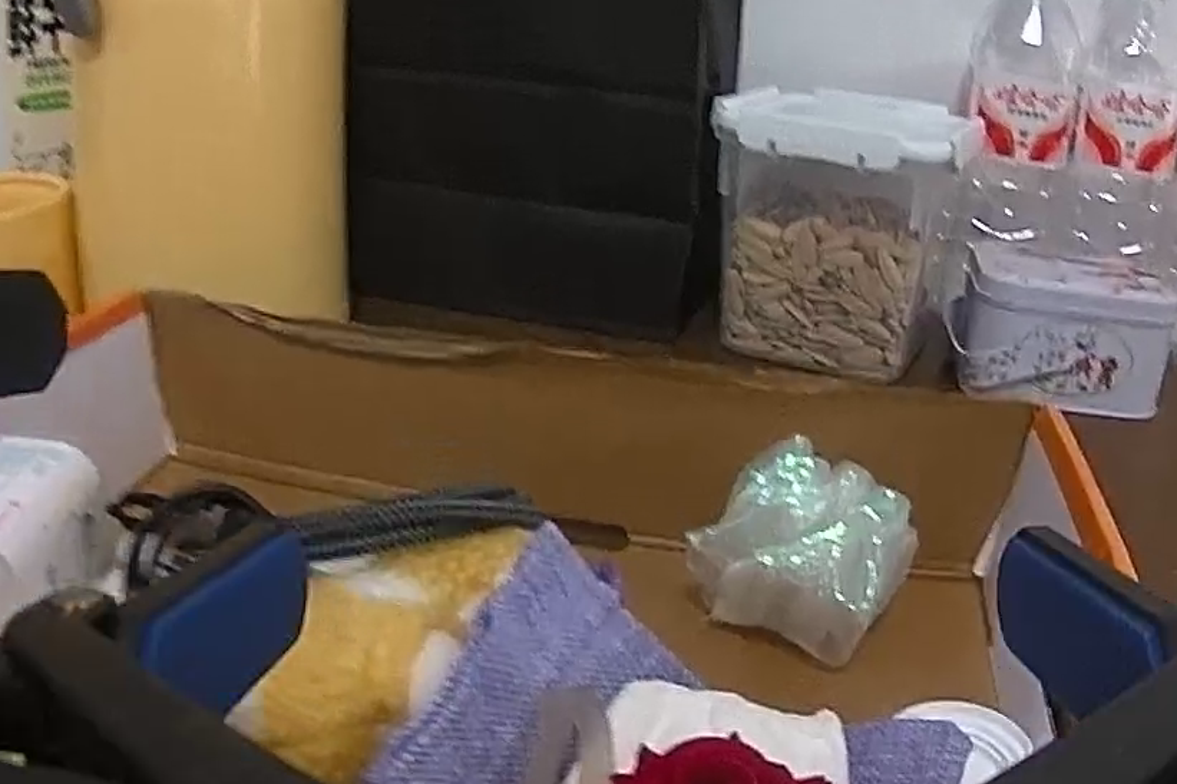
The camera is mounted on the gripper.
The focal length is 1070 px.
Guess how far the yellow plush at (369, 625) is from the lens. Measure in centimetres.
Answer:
22.0 cm
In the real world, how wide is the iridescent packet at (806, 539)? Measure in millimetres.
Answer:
56 mm
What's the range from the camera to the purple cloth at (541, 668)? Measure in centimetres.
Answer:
23.1 cm
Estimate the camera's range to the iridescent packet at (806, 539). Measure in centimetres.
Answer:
29.1 cm
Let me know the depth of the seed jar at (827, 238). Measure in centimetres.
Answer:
50.4 cm
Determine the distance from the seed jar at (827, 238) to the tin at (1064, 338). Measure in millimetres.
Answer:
126 mm
